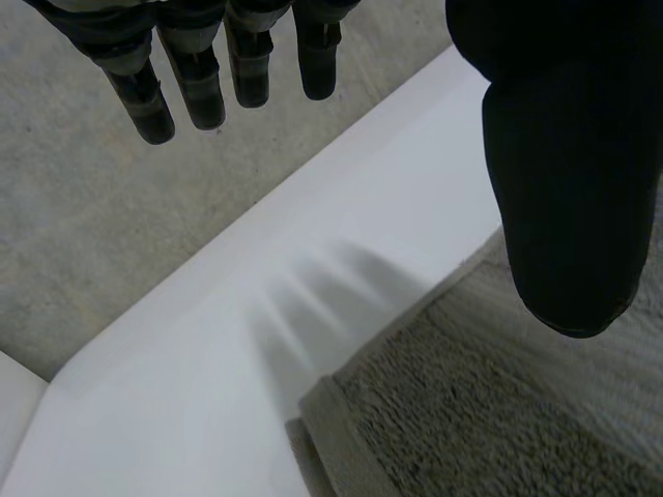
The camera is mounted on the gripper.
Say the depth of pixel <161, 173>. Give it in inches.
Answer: ~19.6 in
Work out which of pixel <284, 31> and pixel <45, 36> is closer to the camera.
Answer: pixel <45, 36>
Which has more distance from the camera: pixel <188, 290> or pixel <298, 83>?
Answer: pixel <298, 83>
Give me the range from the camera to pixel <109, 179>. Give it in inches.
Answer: ~18.8 in
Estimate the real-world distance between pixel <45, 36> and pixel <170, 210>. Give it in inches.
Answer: ~8.6 in
